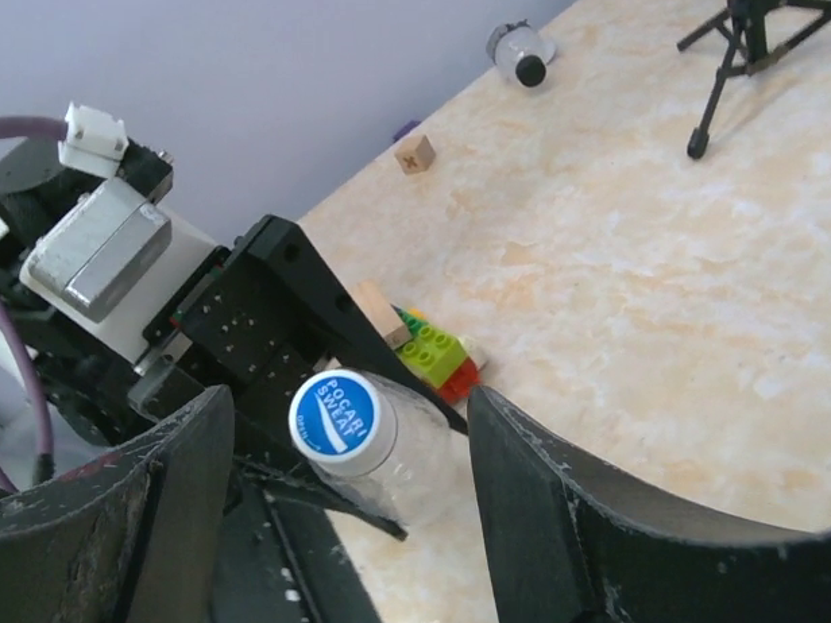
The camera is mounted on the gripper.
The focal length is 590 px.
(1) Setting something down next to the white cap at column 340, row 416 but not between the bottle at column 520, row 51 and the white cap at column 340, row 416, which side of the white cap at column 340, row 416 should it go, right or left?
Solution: left
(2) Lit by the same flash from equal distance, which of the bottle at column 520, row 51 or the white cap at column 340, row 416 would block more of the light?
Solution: the bottle
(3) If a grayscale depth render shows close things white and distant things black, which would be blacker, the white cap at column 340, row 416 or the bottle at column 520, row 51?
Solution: the bottle
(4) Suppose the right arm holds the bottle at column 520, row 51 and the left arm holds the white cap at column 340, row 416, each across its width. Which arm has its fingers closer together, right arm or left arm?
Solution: left arm
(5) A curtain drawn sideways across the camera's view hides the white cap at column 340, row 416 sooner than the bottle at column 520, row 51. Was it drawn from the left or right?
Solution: left
